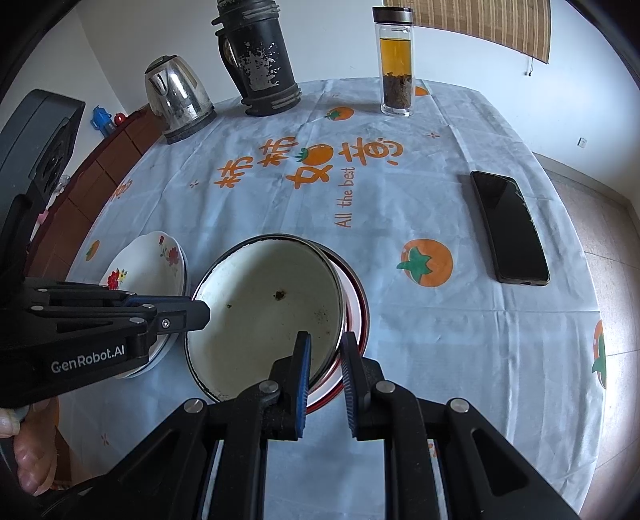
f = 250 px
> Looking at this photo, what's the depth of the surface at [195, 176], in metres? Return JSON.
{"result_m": 0.366}
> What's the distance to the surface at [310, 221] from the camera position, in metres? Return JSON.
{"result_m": 0.265}
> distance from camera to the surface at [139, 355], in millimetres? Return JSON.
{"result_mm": 76}
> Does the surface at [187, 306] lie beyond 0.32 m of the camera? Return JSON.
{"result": false}
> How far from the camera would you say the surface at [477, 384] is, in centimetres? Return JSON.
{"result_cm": 15.8}
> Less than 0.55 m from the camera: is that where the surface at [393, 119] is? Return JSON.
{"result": true}
